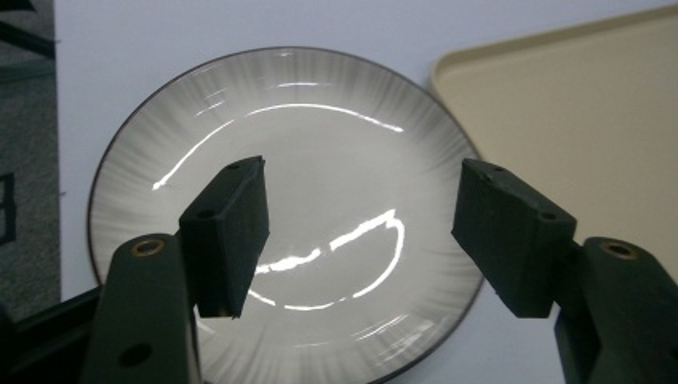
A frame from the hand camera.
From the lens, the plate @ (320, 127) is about 208 mm away.
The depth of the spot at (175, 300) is 58 mm.
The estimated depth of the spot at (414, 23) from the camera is 280 mm.
